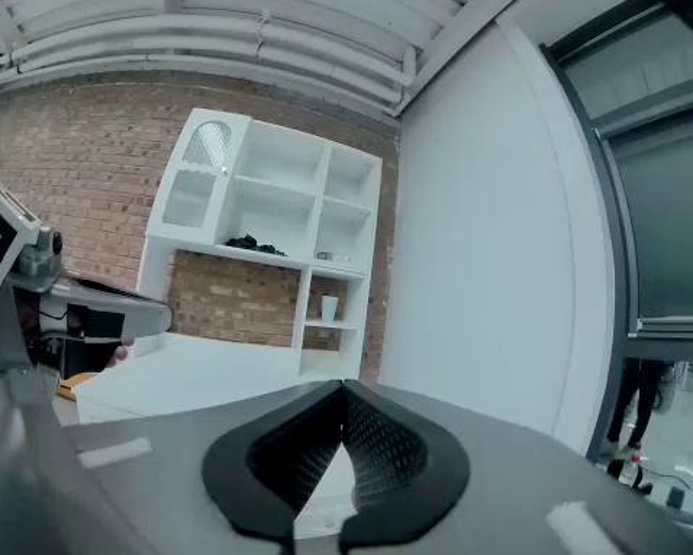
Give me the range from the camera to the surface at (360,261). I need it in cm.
113.1cm
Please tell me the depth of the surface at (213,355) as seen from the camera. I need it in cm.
97.3cm
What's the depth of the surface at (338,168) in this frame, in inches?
48.2in
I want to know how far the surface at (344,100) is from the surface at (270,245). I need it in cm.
132.2cm
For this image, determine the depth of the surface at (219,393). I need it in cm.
62.4cm
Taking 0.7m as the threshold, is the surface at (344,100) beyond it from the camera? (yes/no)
yes
